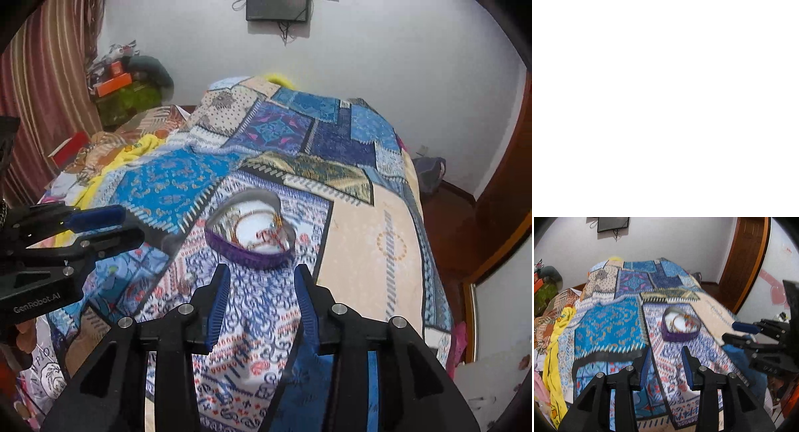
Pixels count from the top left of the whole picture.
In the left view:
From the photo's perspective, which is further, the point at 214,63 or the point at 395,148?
the point at 214,63

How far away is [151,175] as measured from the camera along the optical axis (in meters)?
0.326

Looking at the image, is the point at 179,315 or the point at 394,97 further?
the point at 394,97

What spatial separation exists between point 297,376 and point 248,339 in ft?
0.187

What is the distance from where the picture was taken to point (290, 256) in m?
0.241

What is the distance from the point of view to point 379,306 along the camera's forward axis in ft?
0.627

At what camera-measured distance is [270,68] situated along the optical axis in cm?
113.8

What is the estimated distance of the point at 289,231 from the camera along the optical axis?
0.224 m

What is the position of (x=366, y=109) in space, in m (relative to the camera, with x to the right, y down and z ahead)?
(0.397, -0.403, 0.603)

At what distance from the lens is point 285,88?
718 millimetres

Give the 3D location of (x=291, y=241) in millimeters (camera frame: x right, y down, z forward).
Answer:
(35, 23, 216)

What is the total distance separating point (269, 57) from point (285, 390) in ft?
5.122

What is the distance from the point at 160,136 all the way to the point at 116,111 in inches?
34.29

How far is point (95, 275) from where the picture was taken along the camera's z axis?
7.80 inches

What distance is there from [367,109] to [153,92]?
1.609 m

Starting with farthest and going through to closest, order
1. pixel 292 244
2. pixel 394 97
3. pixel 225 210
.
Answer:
pixel 394 97, pixel 225 210, pixel 292 244

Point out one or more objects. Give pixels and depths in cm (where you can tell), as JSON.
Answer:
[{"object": "bangle", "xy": [259, 226]}, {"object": "bedspread", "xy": [366, 239], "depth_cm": 26.1}, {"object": "heart-shaped box", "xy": [253, 256], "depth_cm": 20.6}]

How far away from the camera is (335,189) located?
0.322 m
